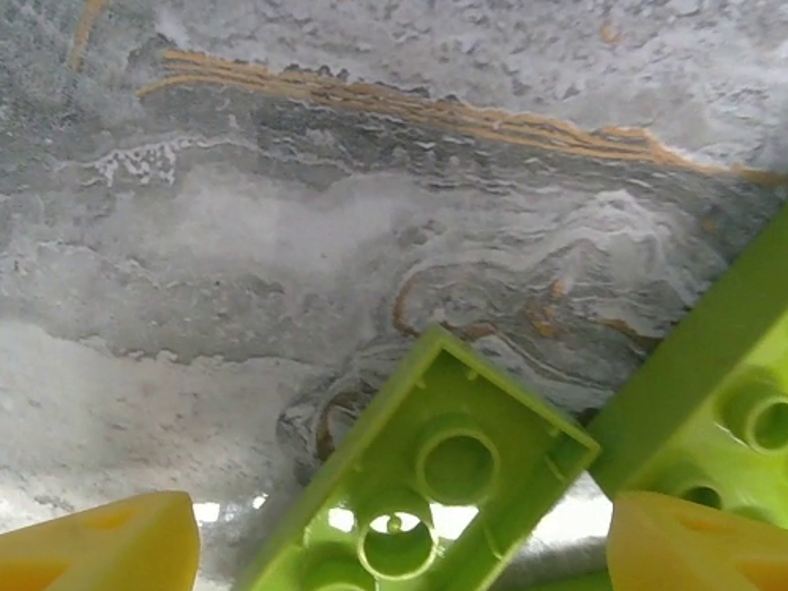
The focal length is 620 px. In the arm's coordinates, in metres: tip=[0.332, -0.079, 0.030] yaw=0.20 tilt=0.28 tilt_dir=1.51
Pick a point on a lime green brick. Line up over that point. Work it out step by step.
Lime green brick: at (411, 452)
Spot straight below the gripper: (398, 501)
Error right in the image: about 0.003 m
Error up in the image: about 0.008 m
Image right, in the arm's axes = (cos(yaw), sin(yaw)) = (cos(0.20), sin(0.20)) = (0.980, 0.199)
Image up, in the arm's axes = (-sin(yaw), cos(yaw)) = (-0.199, 0.980)
Move = error right * image right + error up * image up = 0.003 * (0.980, 0.199) + 0.008 * (-0.199, 0.980) = (0.001, 0.008) m
New position = tip + move = (0.332, -0.079) + (0.001, 0.008) = (0.333, -0.071) m
Length of the move = sqrt(0.001^2 + 0.008^2) = 0.008 m
Lined up already (within 0.02 m)? 0.008 < 0.02, so yes
